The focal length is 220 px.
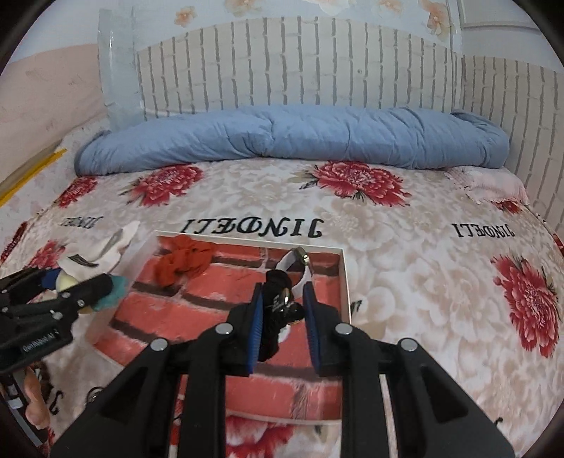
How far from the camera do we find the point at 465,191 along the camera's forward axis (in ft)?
1.69

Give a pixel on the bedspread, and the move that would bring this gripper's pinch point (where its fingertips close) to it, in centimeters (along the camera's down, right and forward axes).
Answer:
[423,247], offset (-0.7, 25.7, 20.9)

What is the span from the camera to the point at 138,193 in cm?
54.2

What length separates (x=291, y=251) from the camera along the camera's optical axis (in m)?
0.32

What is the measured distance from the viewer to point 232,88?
0.88 meters

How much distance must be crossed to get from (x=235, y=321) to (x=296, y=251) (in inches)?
8.73

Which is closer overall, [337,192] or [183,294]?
[183,294]

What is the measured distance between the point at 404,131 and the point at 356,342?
754mm

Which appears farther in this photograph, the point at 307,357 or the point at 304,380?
the point at 307,357

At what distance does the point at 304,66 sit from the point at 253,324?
1094mm

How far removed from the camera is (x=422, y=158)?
1.939 ft

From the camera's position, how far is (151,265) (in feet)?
1.05

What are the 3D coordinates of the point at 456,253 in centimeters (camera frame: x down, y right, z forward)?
(4.3, 33.6, 31.8)

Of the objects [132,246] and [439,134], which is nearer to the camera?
[132,246]

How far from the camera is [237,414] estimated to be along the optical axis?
0.16 meters

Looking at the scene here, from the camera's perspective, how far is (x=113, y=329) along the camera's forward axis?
217 mm

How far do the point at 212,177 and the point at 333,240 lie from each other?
1.313 feet

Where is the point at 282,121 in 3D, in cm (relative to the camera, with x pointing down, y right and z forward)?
(-36.5, -0.2, 65.7)
